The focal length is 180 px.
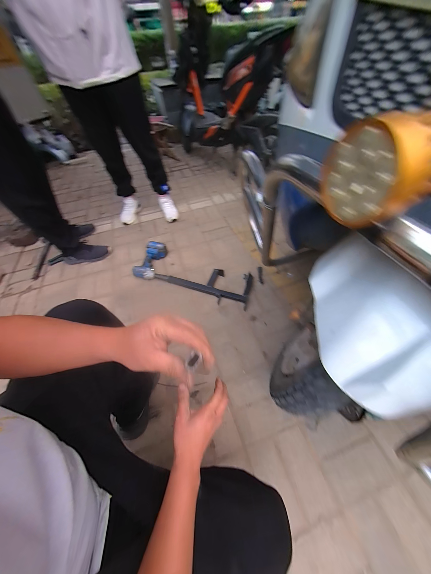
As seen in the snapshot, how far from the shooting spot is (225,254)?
1.072m

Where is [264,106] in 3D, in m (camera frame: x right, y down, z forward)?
(0.492, -1.820, 1.826)

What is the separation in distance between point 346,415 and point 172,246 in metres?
1.110

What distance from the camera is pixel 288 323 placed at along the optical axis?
31.66 inches

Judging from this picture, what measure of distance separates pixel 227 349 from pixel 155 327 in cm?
60.1

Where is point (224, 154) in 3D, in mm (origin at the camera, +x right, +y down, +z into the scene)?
(83, -1294, 1774)

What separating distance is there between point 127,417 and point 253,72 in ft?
6.318

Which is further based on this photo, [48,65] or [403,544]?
[48,65]

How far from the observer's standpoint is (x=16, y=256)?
3.869 feet

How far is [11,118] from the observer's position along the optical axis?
70.8 cm

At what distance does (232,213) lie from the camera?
4.408ft

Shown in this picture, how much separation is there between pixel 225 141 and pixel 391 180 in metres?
1.930

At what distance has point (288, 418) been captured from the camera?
613 millimetres

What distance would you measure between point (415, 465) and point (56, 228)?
56.79 inches

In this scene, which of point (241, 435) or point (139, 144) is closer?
point (241, 435)

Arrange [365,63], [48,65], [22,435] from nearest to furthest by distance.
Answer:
[22,435] < [365,63] < [48,65]

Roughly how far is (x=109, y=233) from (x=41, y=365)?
1.239 meters

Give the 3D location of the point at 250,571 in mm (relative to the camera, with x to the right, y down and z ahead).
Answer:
(56, 453, 288)

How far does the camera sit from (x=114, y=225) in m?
1.329

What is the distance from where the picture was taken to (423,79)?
0.574ft

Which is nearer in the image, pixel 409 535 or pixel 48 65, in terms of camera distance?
pixel 409 535

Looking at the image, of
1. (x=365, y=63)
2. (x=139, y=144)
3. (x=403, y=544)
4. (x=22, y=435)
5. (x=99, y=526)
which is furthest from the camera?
(x=139, y=144)

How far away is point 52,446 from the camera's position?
0.742 feet
